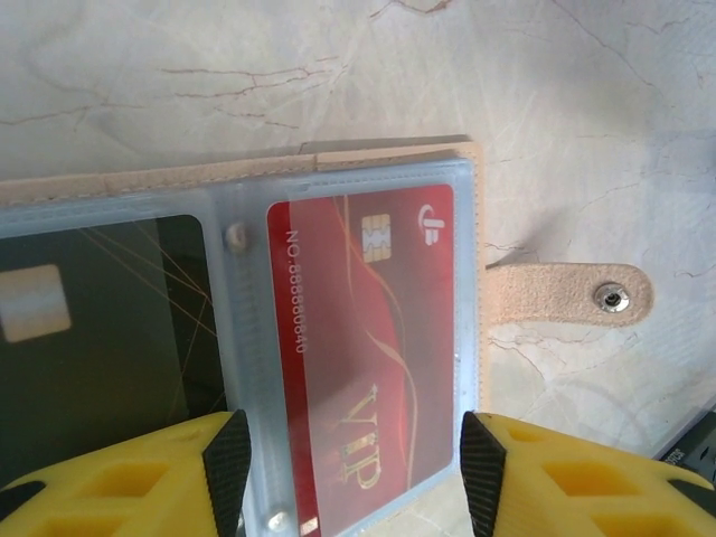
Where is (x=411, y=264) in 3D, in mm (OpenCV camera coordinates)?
(15, -1, 113)

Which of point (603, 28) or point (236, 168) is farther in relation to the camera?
point (603, 28)

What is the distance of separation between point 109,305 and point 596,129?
17.9 centimetres

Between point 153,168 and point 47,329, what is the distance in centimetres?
3.4

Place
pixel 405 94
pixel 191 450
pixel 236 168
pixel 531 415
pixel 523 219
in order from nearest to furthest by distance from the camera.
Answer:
pixel 191 450, pixel 236 168, pixel 405 94, pixel 523 219, pixel 531 415

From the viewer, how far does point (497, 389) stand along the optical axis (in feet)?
0.537

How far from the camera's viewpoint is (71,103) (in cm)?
7.4

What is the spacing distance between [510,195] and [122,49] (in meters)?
0.118

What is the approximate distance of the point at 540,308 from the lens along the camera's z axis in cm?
15.2

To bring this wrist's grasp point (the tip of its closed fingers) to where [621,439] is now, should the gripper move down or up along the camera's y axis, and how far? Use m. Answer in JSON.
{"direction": "down", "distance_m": 0.061}

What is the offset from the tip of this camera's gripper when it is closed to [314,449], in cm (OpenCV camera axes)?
(-1.0, 0.8, 1.3)

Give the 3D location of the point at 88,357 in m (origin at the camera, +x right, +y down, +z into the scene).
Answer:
(-0.046, 0.015, 0.076)

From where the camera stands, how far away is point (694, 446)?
31.1 cm

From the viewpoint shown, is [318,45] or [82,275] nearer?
[82,275]

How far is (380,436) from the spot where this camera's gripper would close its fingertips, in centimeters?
2.9

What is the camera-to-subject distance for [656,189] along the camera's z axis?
213mm

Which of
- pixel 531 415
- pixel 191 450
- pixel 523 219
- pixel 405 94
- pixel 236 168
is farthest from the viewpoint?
pixel 531 415

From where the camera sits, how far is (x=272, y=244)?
0.089 meters

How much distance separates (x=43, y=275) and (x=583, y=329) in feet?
0.653

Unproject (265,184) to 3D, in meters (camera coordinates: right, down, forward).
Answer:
(-0.018, -0.018, 0.090)

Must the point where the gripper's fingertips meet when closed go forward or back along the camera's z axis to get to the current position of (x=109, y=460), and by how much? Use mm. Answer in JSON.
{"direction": "back", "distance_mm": 25}

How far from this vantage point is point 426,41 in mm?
115

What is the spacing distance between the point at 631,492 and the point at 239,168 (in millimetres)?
87

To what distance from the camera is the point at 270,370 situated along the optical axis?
96 mm

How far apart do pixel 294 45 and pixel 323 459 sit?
0.097 m

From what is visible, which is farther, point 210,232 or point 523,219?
point 523,219

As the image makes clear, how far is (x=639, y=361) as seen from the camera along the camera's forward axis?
9.48 inches
